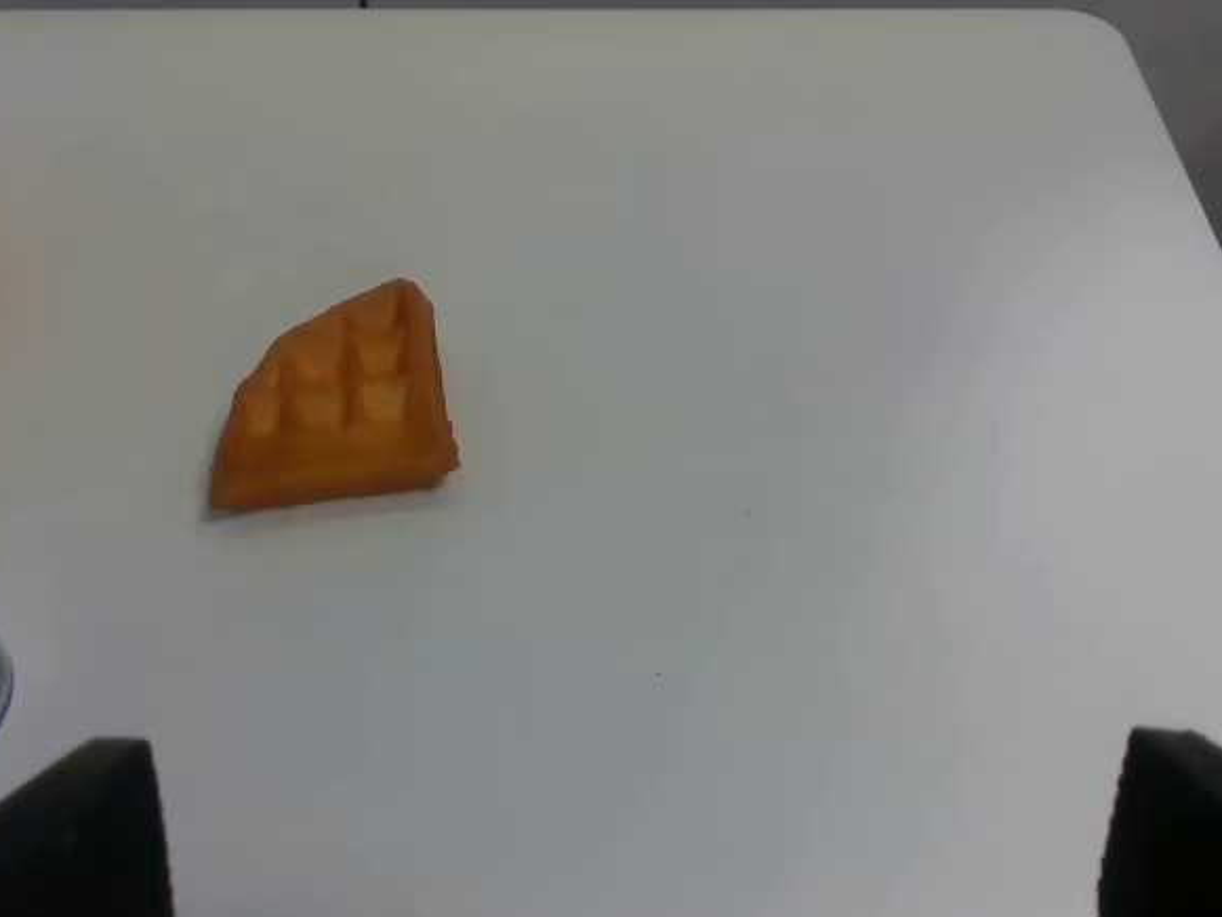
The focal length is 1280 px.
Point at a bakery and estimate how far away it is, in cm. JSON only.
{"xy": [339, 402], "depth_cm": 45.5}
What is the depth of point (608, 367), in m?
0.508
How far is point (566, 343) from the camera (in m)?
0.514
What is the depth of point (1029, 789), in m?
0.407
